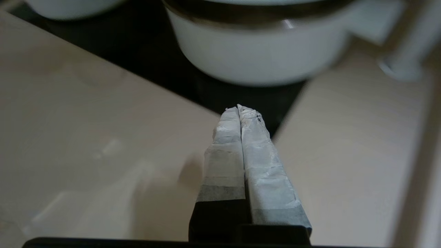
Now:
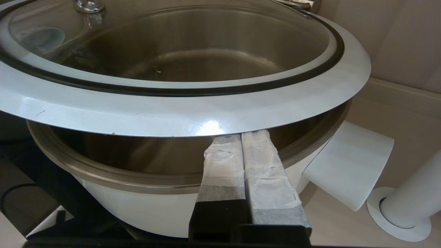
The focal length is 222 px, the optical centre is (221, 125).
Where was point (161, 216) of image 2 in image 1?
[250, 57]
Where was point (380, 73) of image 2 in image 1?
out of view
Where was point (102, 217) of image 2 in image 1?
[200, 79]
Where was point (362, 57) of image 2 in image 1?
out of view
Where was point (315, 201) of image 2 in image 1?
[342, 66]
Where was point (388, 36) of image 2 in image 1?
out of view
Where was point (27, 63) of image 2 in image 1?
out of view
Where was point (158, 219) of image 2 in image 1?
[247, 61]
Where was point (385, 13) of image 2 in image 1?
out of view
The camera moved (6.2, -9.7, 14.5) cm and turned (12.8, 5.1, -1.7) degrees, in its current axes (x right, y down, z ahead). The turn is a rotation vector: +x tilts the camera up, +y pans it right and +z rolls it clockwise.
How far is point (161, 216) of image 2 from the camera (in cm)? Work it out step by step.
In image 1: (250, 57)
Lens distortion: small
Without the rotation = (250, 57) rotated by (-12.8, -5.1, 1.7) degrees = (230, 109)
Disparity in y = 109 - 216 = -107 px
Pixels from centre = 109 - 125 = -16 px
Depth = (focal length * move down - pixels from centre * move ahead) / disparity = (222 * (-9.7) - (-16) * 14.5) / (-107) = (-2153.4 - (-232)) / (-107) = -1921.4 / (-107) = 18.0 cm
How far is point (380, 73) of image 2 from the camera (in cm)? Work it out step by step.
In image 1: out of view, so can't triangulate
Depth by eye ≈ 37.6 cm
